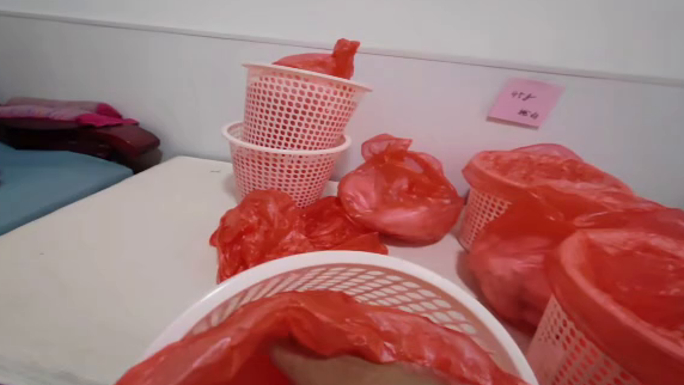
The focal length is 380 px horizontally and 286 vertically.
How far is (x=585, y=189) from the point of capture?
0.606 m

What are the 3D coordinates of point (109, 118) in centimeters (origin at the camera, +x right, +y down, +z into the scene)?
(-70.0, -29.7, 106.8)

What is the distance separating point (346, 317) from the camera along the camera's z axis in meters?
0.290

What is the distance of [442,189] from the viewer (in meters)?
0.855

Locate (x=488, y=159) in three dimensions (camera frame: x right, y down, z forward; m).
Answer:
(0.319, -0.098, 0.860)

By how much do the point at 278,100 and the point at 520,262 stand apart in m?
0.583

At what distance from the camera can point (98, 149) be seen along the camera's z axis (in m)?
1.072

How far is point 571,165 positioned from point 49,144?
4.673 feet

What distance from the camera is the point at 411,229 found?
2.556 feet

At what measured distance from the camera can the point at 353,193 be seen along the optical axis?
0.874 meters

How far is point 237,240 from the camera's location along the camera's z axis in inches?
26.62

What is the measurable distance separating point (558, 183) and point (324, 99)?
44.2 centimetres

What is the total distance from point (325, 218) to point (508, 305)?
400 millimetres

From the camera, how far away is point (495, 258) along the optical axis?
0.697 metres

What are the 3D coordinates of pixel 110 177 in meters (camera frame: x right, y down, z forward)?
(-0.654, -0.054, 1.013)

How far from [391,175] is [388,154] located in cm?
7.9

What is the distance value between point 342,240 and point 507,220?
0.314 metres

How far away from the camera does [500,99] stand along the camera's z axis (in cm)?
101.0
